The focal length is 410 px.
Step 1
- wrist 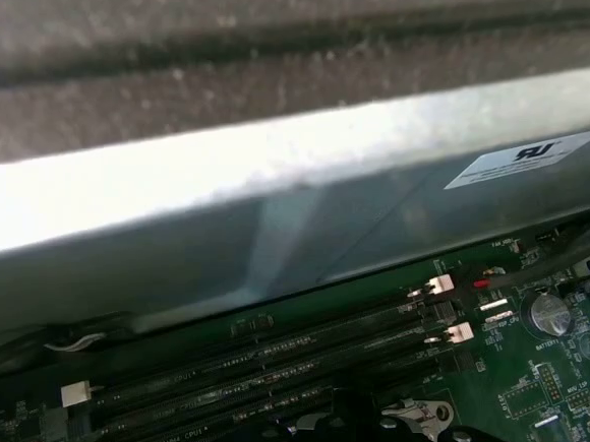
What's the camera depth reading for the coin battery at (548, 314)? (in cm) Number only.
18.5

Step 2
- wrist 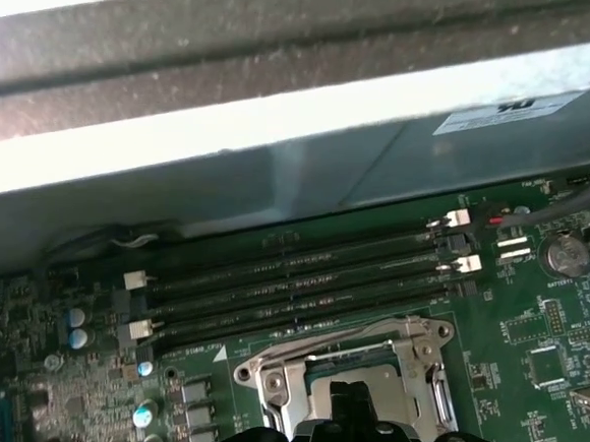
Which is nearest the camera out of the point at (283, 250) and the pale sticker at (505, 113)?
pale sticker at (505, 113)

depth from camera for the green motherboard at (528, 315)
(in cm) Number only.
19.1

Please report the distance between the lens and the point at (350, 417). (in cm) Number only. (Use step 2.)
11.8

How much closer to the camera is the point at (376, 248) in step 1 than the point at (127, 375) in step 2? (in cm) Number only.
3.5

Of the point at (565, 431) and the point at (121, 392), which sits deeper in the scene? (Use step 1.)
point at (565, 431)

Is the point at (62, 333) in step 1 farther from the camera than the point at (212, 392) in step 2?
No

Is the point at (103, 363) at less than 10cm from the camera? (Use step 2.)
No

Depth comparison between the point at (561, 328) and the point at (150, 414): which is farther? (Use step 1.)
point at (561, 328)

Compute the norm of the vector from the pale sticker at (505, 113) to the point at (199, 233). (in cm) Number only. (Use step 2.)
13.9

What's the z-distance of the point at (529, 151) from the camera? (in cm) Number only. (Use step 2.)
14.4

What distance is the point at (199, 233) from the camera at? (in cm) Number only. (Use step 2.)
19.0

